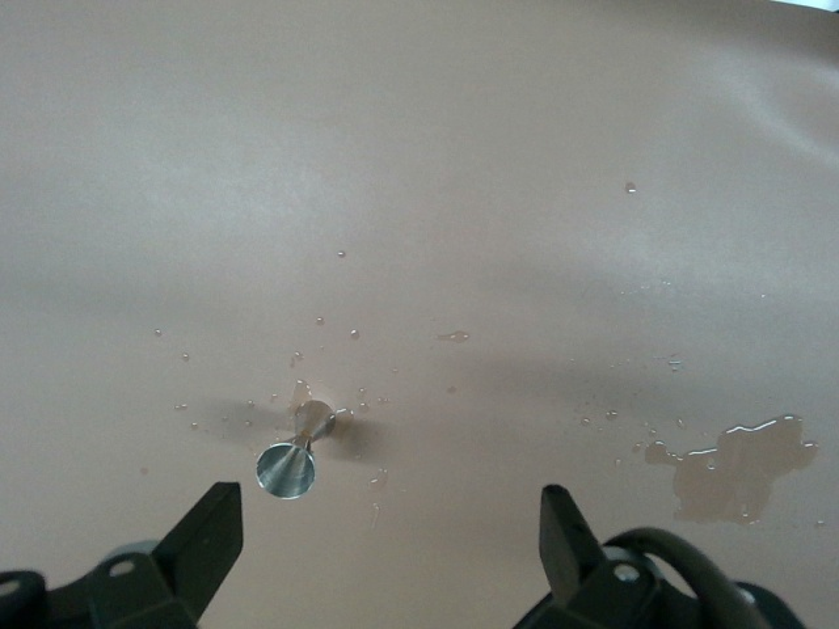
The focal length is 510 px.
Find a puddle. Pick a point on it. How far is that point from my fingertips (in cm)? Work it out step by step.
Where the fingertips would meet: at (391, 512), depth ≈ 16.4 cm
Puddle: at (734, 465), depth ≈ 53.0 cm
Forward = object depth - fingertip depth = 53.0 - 16.4 = 36.6 cm
Right of the fingertips ≈ 33.8 cm
Down from the fingertips ≈ 9.1 cm
Distance = sqrt(forward^2 + right^2 + down^2) = sqrt(36.6^2 + 33.8^2 + 9.1^2) = 50.6 cm
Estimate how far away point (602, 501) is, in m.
0.535
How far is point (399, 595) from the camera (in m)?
0.552
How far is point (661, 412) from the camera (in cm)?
51.9
